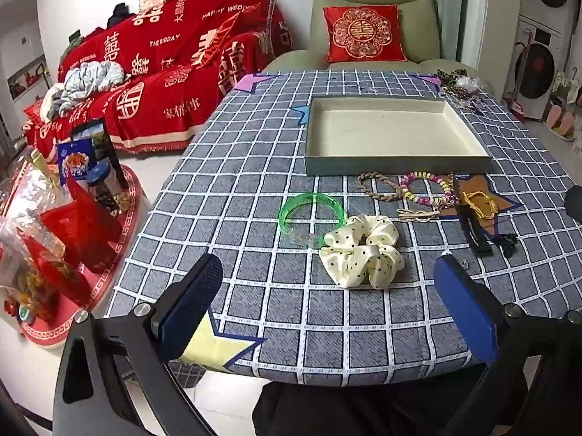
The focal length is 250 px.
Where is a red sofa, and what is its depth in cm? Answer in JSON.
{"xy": [160, 67], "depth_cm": 143.2}
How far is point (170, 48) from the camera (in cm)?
139.3
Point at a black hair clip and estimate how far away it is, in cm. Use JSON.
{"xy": [474, 231], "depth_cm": 26.9}
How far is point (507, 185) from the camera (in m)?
0.331
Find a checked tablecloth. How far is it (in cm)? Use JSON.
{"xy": [283, 313], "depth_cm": 21.4}
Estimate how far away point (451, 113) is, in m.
0.463
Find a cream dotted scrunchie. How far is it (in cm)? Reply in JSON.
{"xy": [361, 249], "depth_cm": 21.1}
